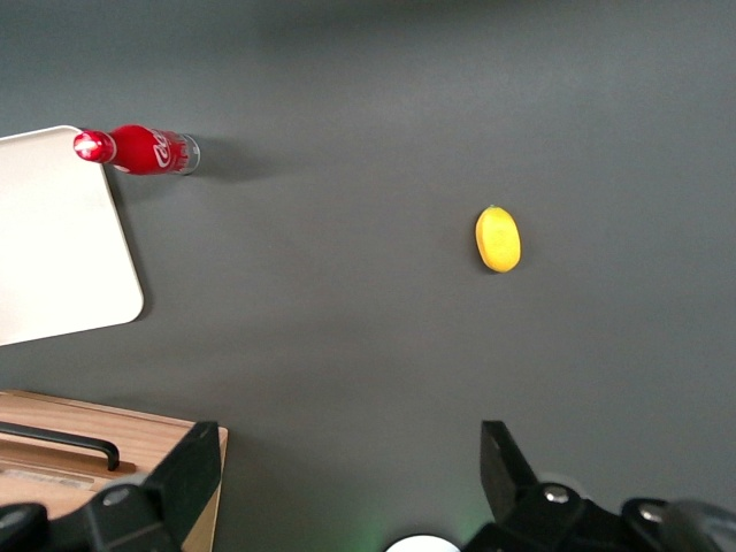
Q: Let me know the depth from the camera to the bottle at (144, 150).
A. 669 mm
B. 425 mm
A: B. 425 mm
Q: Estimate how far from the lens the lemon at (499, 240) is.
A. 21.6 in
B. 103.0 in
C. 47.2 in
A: A. 21.6 in
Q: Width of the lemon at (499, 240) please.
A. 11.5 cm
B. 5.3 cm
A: B. 5.3 cm
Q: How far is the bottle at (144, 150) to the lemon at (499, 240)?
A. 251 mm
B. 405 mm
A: B. 405 mm
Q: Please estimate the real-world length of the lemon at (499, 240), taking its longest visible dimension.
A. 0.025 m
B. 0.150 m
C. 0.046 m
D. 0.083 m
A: D. 0.083 m
